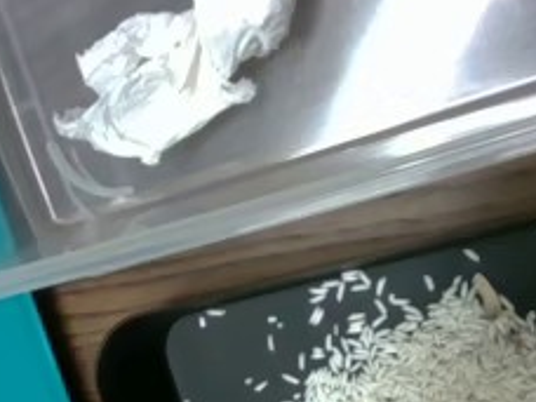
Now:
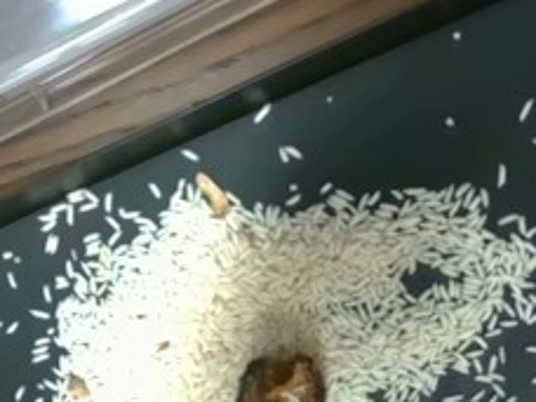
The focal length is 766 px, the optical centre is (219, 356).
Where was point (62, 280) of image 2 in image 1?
[319, 352]
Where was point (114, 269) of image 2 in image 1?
[372, 350]
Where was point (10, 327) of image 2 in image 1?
[259, 386]
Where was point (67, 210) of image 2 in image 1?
[338, 287]
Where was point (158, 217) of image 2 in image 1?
[427, 309]
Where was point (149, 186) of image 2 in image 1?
[424, 278]
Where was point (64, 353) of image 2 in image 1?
out of view
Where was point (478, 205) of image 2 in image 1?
out of view
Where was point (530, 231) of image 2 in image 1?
out of view
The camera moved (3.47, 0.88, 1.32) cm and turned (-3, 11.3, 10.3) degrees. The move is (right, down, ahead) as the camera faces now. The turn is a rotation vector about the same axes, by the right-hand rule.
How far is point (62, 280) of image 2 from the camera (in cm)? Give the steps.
Match in image 1: (319, 352)
Lens distortion: small
With the camera's turn undone = (319, 352) rotated by (3, -11.3, -10.3) degrees = (162, 308)
Disparity in x = 162 − 62 = 100 px
Pixels from centre = 162 − 219 = -57 px
Depth = (focal length × move right − pixels from centre × move ahead) ÷ disparity = (766 × 3.47 − (-57) × 1.32) ÷ 100 = (2658.02 − (-75.24)) ÷ 100 = 2733.26 ÷ 100 = 27.3 cm
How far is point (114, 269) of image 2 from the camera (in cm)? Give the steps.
Match in image 1: (372, 350)
Lens distortion: small
With the camera's turn undone = (372, 350) rotated by (3, -11.3, -10.3) degrees = (213, 297)
Disparity in x = 213 − 114 = 99 px
Pixels from centre = 213 − 219 = -6 px
Depth = (focal length × move right − pixels from centre × move ahead) ÷ disparity = (766 × 3.47 − (-6) × 1.32) ÷ 99 = (2658.02 − (-7.92)) ÷ 99 = 2665.94 ÷ 99 = 26.9 cm
